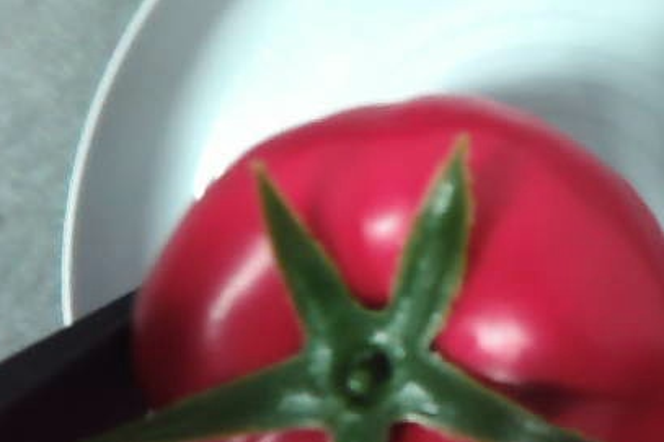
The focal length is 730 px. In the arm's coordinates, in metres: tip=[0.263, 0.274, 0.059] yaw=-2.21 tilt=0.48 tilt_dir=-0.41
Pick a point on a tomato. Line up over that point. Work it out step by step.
Tomato: pixel (568, 315)
Where the gripper would land: (447, 301)
Gap right in the image ≈ 0.017 m
Gap up in the image ≈ 0.004 m
Image right, in the arm's axes = (cos(yaw), sin(yaw)) = (cos(-2.21), sin(-2.21)) = (-0.597, -0.803)
Image up, in the arm's axes = (-sin(yaw), cos(yaw)) = (0.803, -0.597)
Move = gap right × image right + gap up × image up = 0.017 × (-0.597, -0.803) + 0.004 × (0.803, -0.597) = (-0.007, -0.016) m
New position = tip + move = (0.263, 0.274) + (-0.007, -0.016) = (0.256, 0.258) m
Length of the move = √((-0.007)² + (-0.016)²) = 0.017 m
Already lined up (within 0.02 m)? 0.017 < 0.02, so yes
